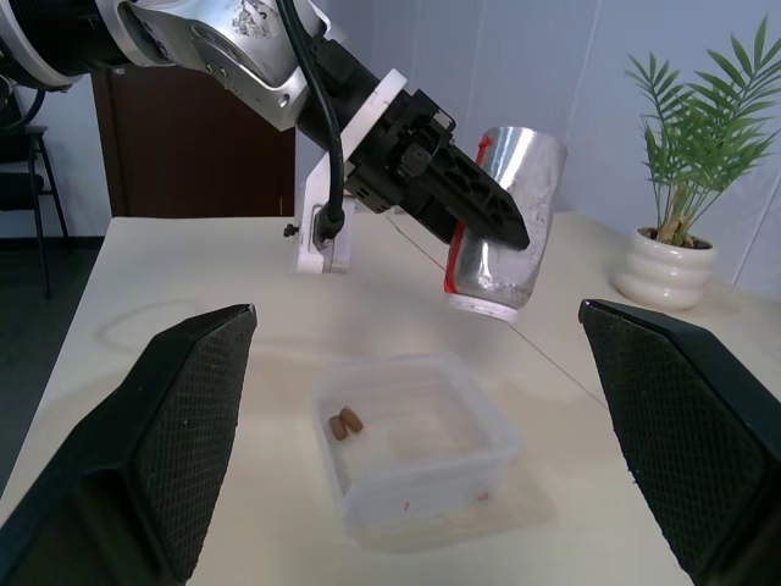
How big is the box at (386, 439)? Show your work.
Physical span ≈ 12.1 cm
Edges: (322, 453), (503, 415)
Span in the image = √((503 - 322)² + (453 - 415)²) = 185 px
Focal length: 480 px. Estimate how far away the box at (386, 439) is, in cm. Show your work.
Depth = focal length · physical span / span in the image = 480 · 12.1 / 185 = 31.4 cm
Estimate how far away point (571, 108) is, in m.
0.902
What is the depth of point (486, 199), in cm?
24.0
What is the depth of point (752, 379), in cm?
6.6
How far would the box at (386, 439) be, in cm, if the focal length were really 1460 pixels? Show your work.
Depth = focal length · physical span / span in the image = 1460 · 12.1 / 185 = 95.5 cm
